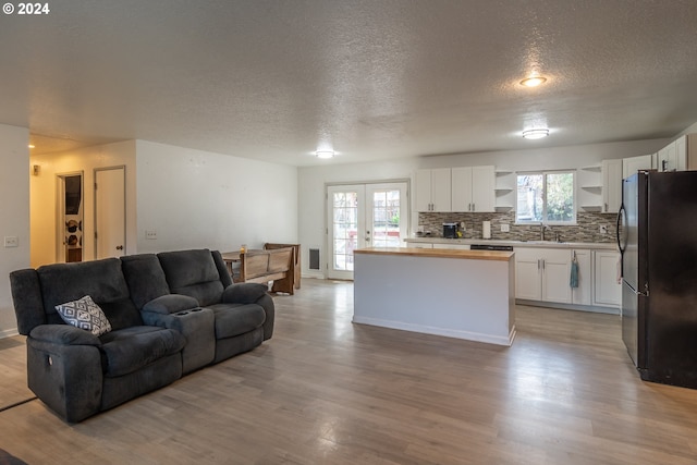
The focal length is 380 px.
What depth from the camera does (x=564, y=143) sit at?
18.8ft

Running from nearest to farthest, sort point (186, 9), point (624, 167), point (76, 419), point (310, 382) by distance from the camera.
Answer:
point (186, 9)
point (76, 419)
point (310, 382)
point (624, 167)

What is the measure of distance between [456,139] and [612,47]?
3011 millimetres

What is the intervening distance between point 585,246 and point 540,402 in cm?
335

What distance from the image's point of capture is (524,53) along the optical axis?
2.61 m

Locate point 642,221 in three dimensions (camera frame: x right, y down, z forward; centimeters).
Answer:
(245, -9, 321)

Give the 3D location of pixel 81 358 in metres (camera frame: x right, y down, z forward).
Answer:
(-1.75, 0.83, 2.52)

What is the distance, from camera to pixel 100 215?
19.1ft

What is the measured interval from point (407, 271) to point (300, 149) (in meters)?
2.91

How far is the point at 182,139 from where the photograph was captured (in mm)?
5398

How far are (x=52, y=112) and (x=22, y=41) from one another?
6.19ft

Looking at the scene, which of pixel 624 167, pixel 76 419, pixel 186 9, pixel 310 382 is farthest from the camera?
pixel 624 167

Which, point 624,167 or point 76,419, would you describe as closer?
point 76,419

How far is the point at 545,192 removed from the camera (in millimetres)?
6164

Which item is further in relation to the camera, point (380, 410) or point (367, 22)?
point (380, 410)

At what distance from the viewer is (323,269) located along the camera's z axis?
8.29m

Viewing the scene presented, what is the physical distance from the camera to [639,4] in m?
2.01

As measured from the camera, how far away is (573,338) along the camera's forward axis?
4266mm

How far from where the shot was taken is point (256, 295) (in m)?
4.04

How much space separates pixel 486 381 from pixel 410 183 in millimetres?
4654

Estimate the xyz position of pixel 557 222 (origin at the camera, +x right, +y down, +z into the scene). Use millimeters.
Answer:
(3297, -155, 6070)

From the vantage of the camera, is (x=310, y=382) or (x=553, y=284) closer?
(x=310, y=382)

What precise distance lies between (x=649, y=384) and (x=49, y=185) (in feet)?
27.6
